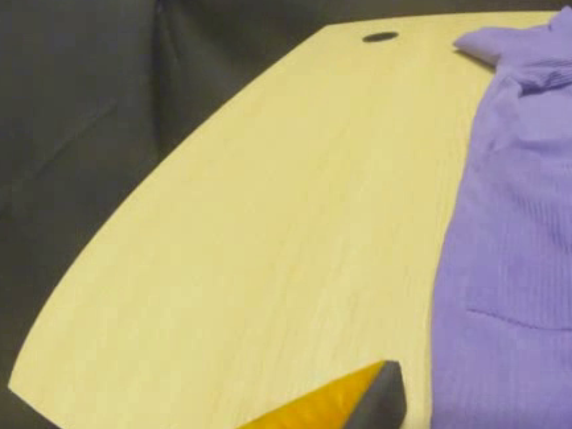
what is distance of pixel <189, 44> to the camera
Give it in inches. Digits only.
39.4
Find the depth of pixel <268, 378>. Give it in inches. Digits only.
7.6
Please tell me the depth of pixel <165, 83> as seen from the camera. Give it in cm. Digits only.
107.1
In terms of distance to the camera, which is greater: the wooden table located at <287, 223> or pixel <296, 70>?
pixel <296, 70>
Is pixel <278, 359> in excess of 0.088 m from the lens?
yes
